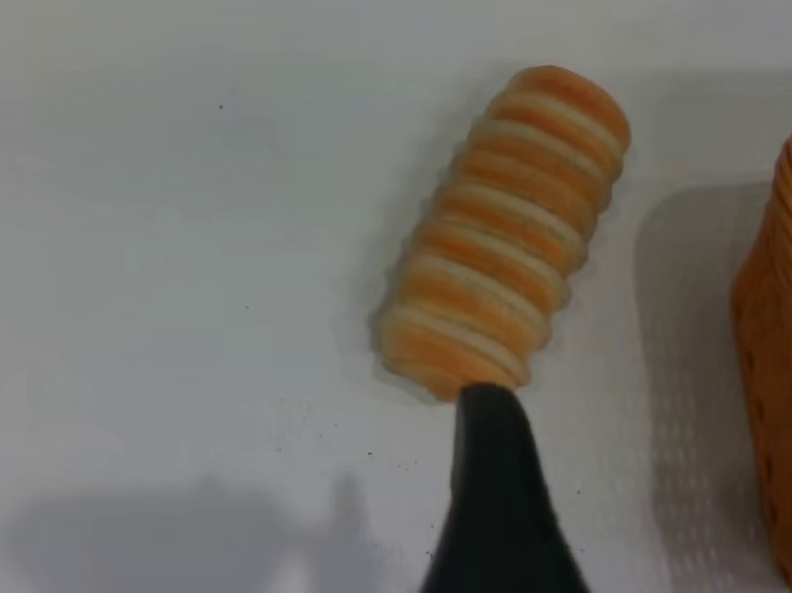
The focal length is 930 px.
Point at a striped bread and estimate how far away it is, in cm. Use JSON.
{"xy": [504, 235], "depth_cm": 31.0}
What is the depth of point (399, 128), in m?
0.375
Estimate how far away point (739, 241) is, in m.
0.361
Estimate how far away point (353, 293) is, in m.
0.349
